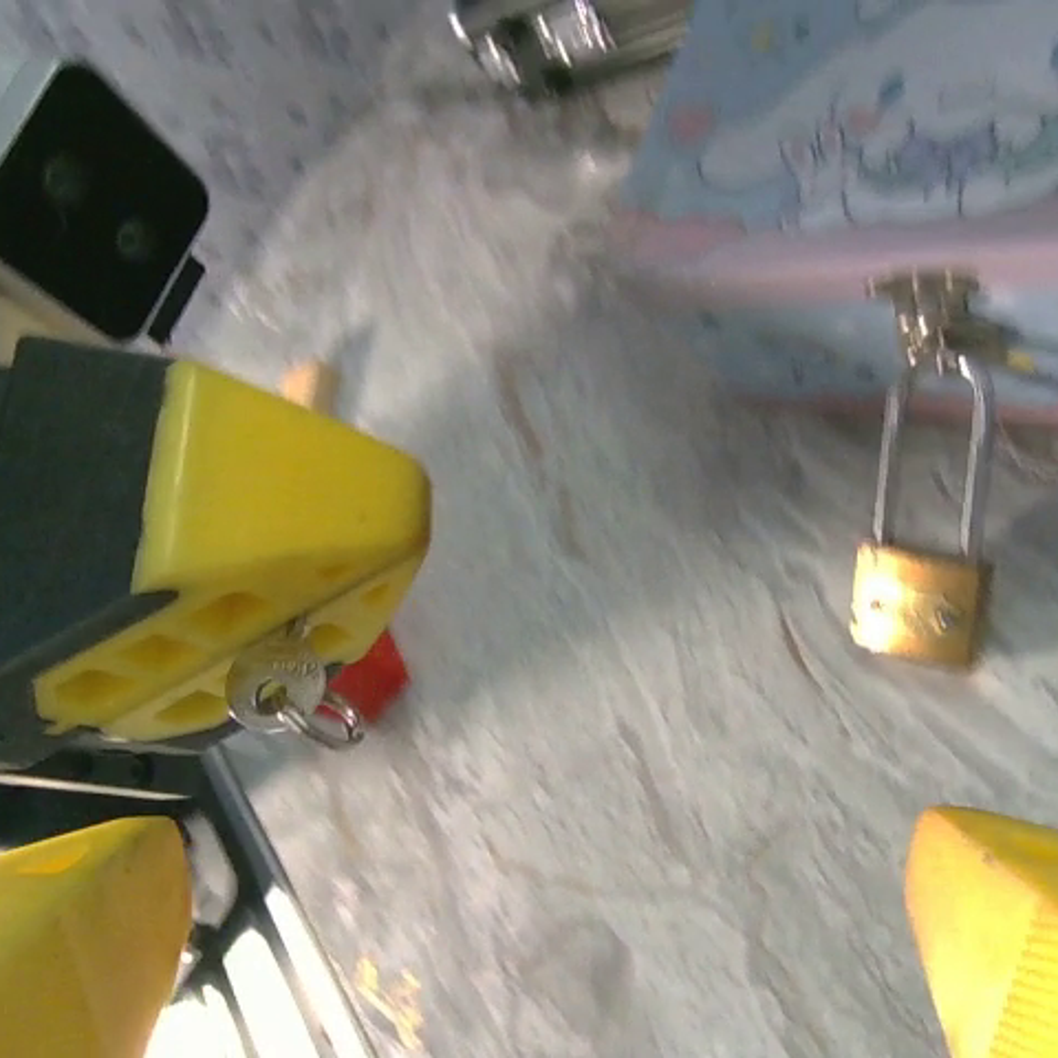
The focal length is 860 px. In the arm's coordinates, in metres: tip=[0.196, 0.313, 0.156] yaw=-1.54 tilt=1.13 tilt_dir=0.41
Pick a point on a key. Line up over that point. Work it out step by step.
Key: pixel (287, 691)
Going straight down, the gripper lands at: (948, 952)
Error right in the image ≈ -0.052 m
Error up in the image ≈ 0.033 m
Image right, in the arm's axes = (cos(yaw), sin(yaw)) = (cos(-1.54), sin(-1.54)) = (0.031, -1.000)
Image up, in the arm's axes = (-sin(yaw), cos(yaw)) = (1.000, 0.031)
Move = error right × image right + error up × image up = -0.052 × (0.031, -1.000) + 0.033 × (1.000, 0.031) = (0.031, 0.053) m
New position = tip + move = (0.196, 0.313) + (0.031, 0.053) = (0.227, 0.366) m
Distance to move = √(0.031² + 0.053²) = 0.061 m
Lined up already (within 0.02 m)? 0.061 ≥ 0.02, so no
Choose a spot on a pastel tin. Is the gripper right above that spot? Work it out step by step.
Pastel tin: pixel (933, 133)
Going straight down, the gripper lands at: (948, 952)
Error right in the image ≈ 0.059 m
Error up in the image ≈ 0.143 m
Image right, in the arm's axes = (cos(yaw), sin(yaw)) = (cos(-1.54), sin(-1.54)) = (0.031, -1.000)
Image up, in the arm's axes = (-sin(yaw), cos(yaw)) = (1.000, 0.031)
Move = error right × image right + error up × image up = 0.059 × (0.031, -1.000) + 0.143 × (1.000, 0.031) = (0.145, -0.055) m
New position = tip + move = (0.196, 0.313) + (0.145, -0.055) = (0.341, 0.258) m
Distance to move = √(0.145² + (-0.055)²) = 0.155 m
Lined up (within 0.02 m)? 0.155 ≥ 0.02, so no
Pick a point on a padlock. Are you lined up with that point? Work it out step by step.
Padlock: pixel (918, 602)
Going straight down, the gripper lands at: (948, 952)
Error right in the image ≈ 0.017 m, ignoring height (the point only appears left of the landing spot because of the viewpoint)
Error up in the image ≈ 0.072 m
Image right, in the arm's axes = (cos(yaw), sin(yaw)) = (cos(-1.54), sin(-1.54)) = (0.031, -1.000)
Image up, in the arm's axes = (-sin(yaw), cos(yaw)) = (1.000, 0.031)
Move = error right × image right + error up × image up = 0.017 × (0.031, -1.000) + 0.072 × (1.000, 0.031) = (0.073, -0.015) m
New position = tip + move = (0.196, 0.313) + (0.073, -0.015) = (0.269, 0.298) m
Distance to move = √(0.073² + (-0.015)²) = 0.075 m
Lined up (within 0.02 m)? 0.075 ≥ 0.02, so no
